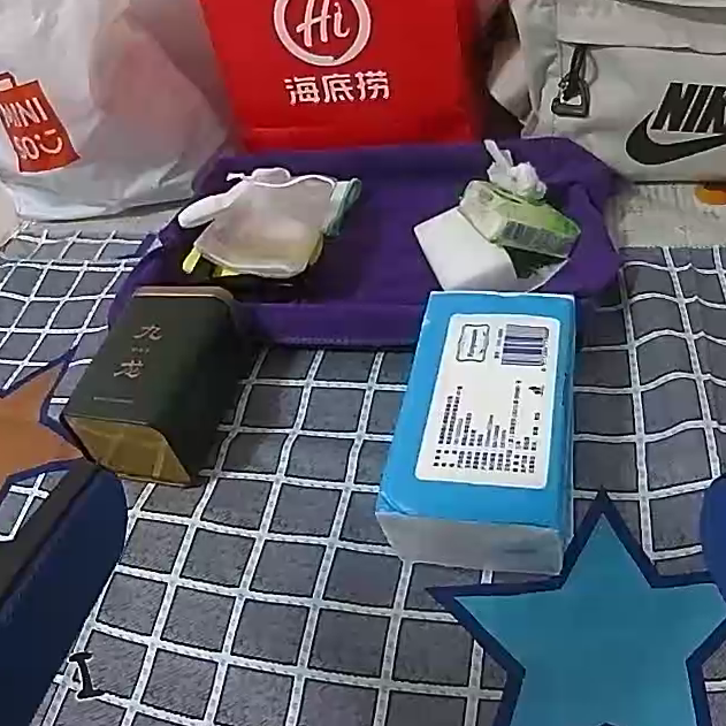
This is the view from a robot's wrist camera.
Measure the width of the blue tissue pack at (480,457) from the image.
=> 0.090 metres
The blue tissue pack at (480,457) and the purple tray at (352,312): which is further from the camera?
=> the purple tray
